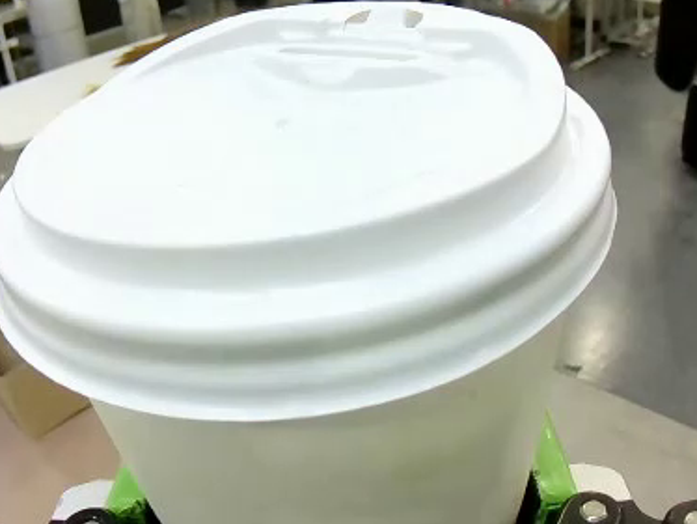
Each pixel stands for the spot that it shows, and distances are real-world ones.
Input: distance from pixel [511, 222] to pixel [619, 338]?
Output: About 214 cm apart.
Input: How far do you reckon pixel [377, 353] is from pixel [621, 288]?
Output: About 237 cm.
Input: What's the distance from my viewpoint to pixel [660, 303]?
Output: Around 214 cm.
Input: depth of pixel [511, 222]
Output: The camera is 6 cm from pixel [511, 222].
